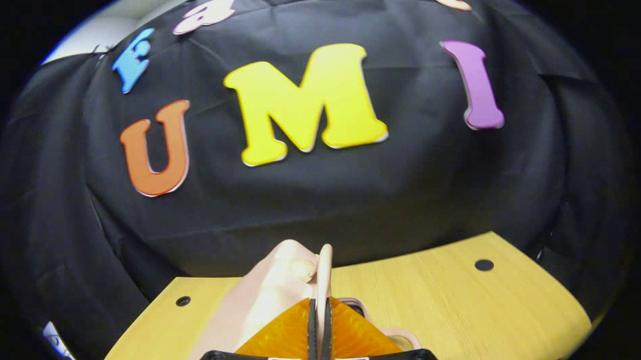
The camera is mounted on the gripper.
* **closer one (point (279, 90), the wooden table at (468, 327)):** The wooden table at (468, 327)
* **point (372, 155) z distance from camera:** 43.5 centimetres
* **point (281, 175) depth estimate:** 45.5 centimetres
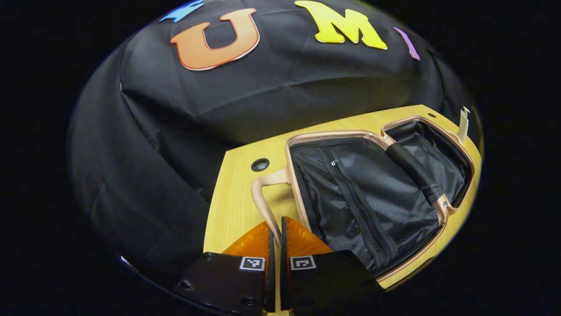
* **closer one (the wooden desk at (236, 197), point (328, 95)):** The wooden desk at (236, 197)
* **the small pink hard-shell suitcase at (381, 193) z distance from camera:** 16.4 centimetres
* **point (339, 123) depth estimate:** 43.1 centimetres
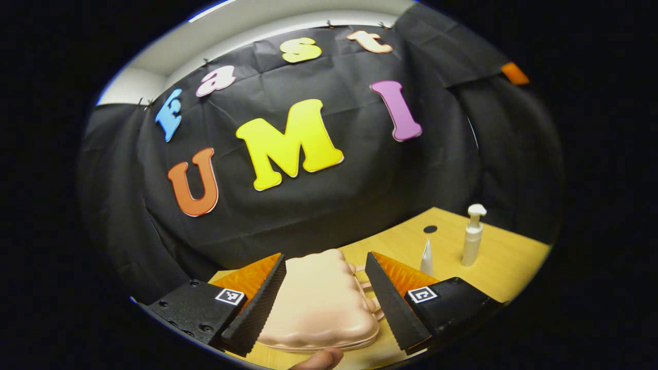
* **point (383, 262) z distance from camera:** 11.4 centimetres
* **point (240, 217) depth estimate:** 50.8 centimetres
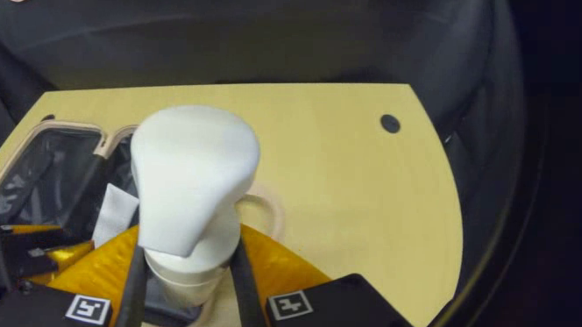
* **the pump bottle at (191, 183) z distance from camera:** 7.9 centimetres
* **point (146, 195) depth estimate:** 7.6 centimetres
